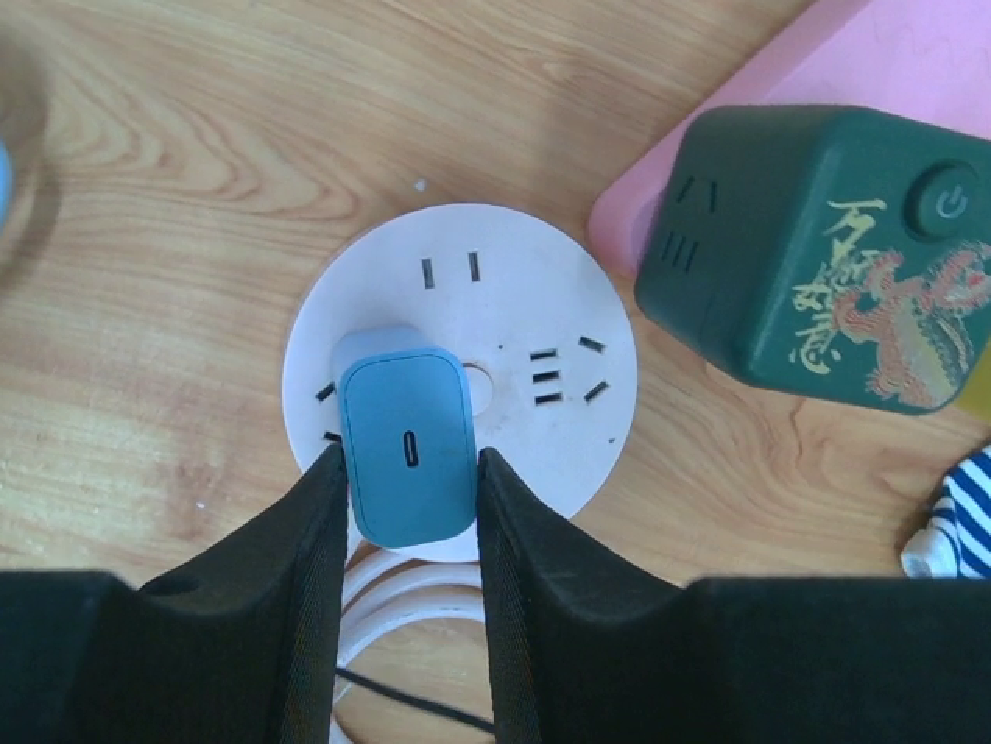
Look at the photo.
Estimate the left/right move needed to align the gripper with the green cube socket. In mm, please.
84 right

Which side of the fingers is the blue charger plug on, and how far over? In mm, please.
2 left

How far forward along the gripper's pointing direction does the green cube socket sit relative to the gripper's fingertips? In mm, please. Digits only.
25

